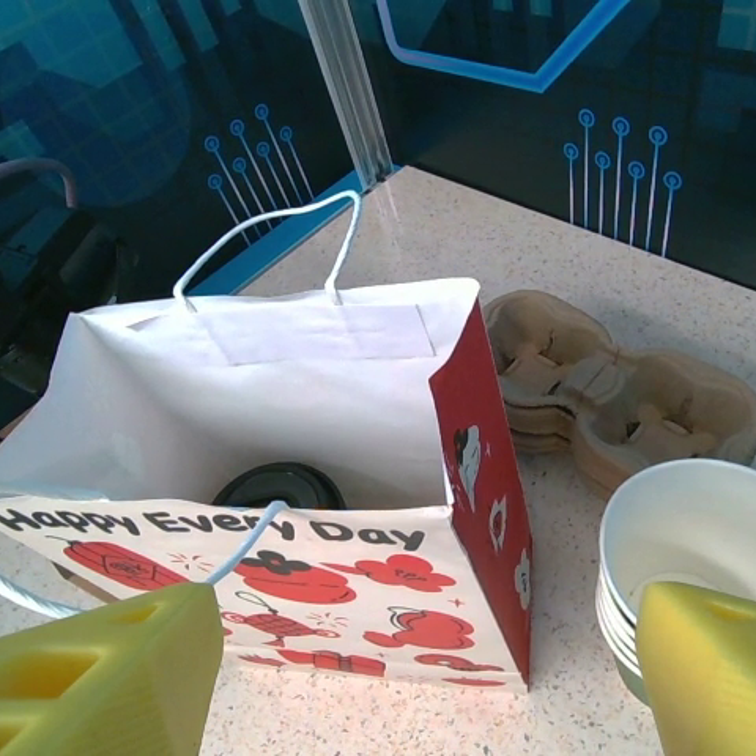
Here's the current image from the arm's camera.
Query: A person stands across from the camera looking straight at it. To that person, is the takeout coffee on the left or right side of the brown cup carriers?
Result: right
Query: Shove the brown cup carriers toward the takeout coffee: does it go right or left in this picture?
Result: left
